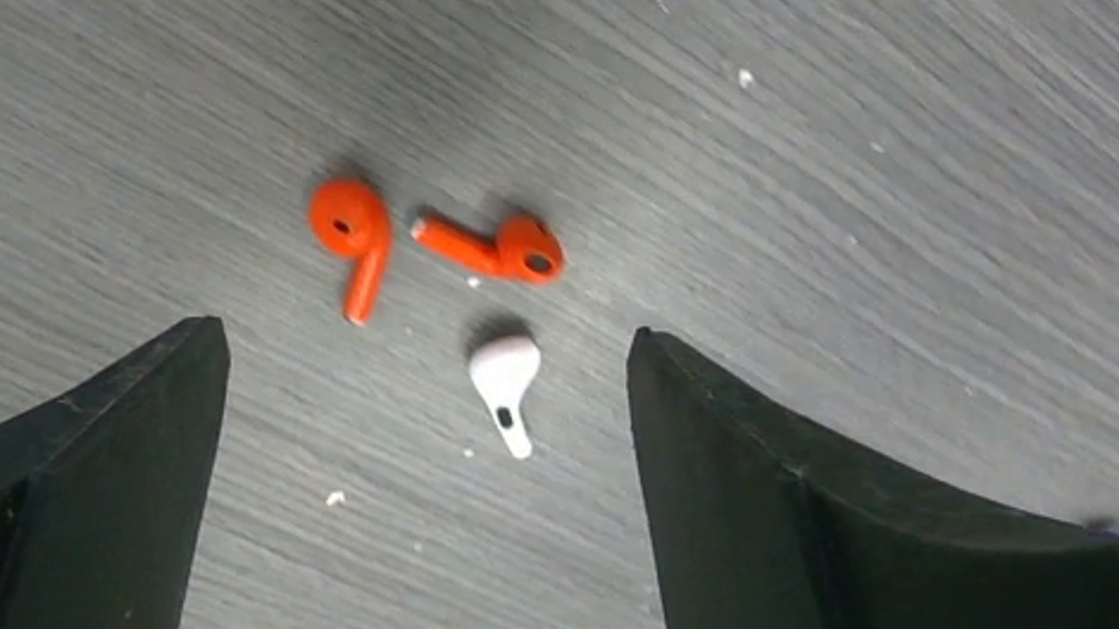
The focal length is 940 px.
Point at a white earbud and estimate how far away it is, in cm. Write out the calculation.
Position in the image: (501, 370)
Edge pixels: (504, 339), (504, 437)
Size in the image = 437 - 339 = 98 px
Actual size ~ 2.2 cm
Distance from the camera = focal length * actual size / size in the image = 940 * 2.2 / 98 = 21.1 cm
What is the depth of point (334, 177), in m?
0.197
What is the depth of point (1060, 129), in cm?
20.9
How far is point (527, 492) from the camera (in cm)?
23.2
